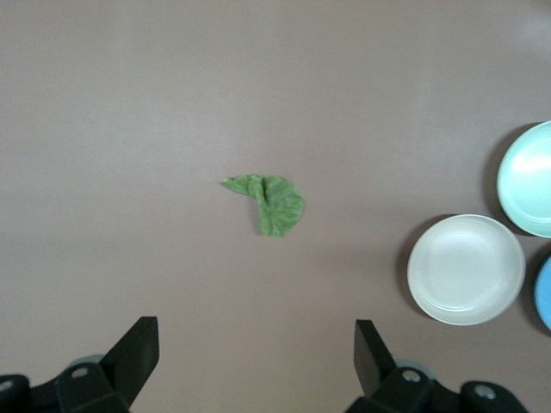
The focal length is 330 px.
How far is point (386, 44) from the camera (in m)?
0.557
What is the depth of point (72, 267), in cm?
61.1
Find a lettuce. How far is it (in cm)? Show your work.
Position in the image: (269, 202)
Edges: (250, 174), (292, 227)
Apparent span = sqrt((292 - 250)^2 + (227 - 174)^2) = 68 px
Actual span ≈ 11.9 cm
Distance from the camera = focal length * actual span / apparent span = 330 * 11.9 / 68 = 57.8 cm
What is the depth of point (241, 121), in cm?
57.6
